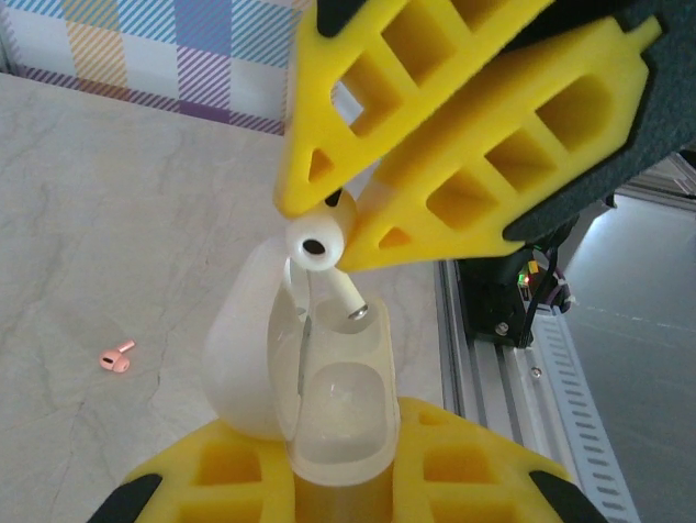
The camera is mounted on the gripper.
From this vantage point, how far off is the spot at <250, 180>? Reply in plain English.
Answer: Roughly 22.2 inches.
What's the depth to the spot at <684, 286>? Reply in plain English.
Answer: 22.7 inches, roughly.
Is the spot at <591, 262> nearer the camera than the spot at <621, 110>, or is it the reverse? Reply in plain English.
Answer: Should be the spot at <621, 110>.
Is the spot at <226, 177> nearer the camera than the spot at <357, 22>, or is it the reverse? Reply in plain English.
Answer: The closer one is the spot at <357, 22>.
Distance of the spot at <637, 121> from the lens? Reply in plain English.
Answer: Roughly 2.8 inches from the viewpoint.
